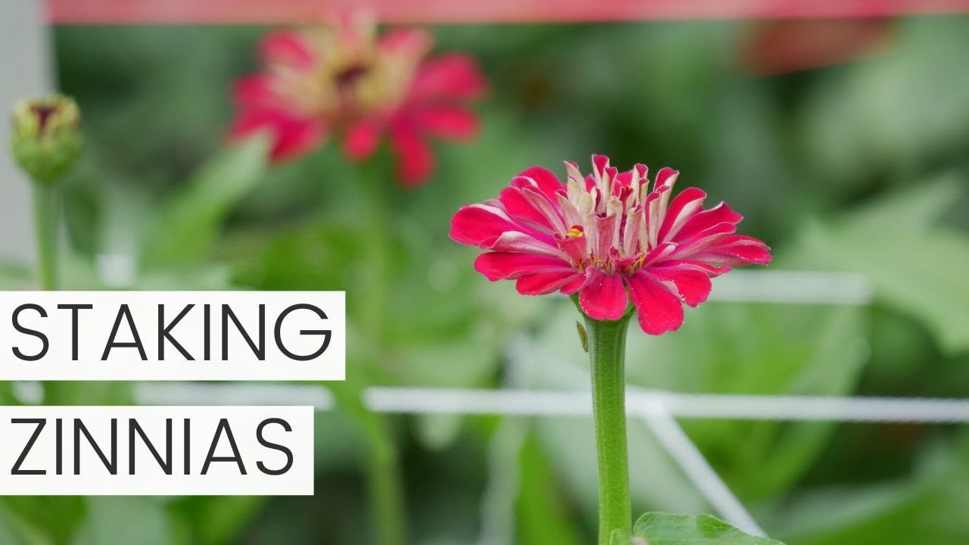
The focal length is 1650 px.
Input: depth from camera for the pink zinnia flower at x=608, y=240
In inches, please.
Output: about 13.3 inches
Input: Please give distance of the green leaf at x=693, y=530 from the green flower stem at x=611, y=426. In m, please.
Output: about 0.027 meters
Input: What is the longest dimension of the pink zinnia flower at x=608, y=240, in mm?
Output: about 66 millimeters
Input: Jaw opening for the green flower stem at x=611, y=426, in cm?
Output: about 0.6 centimeters
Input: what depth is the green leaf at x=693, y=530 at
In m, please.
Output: about 0.336 meters
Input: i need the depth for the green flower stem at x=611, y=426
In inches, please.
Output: about 13.3 inches
